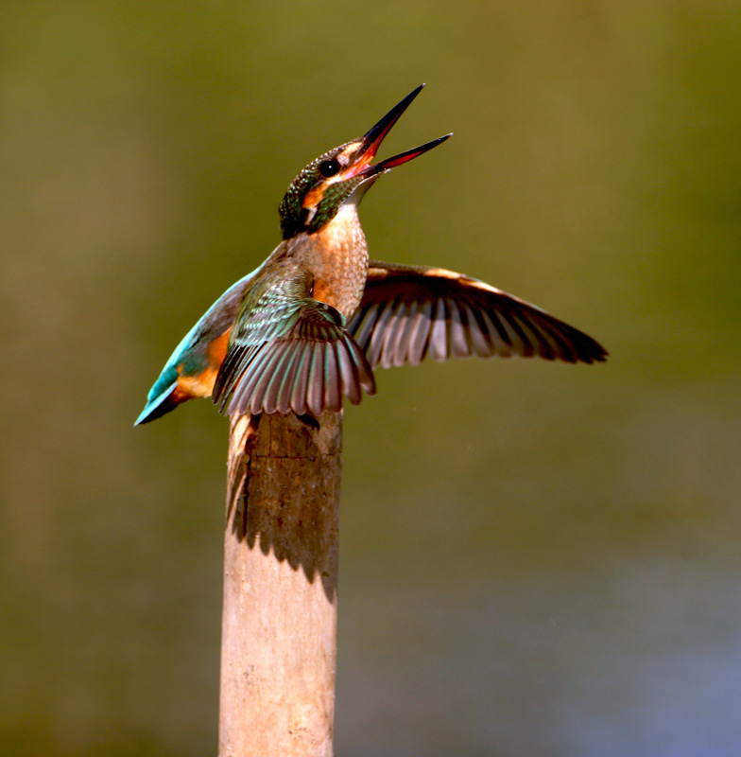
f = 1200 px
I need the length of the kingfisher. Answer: Approx. 15.5 cm.
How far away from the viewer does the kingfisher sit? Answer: Approx. 44.5 cm.
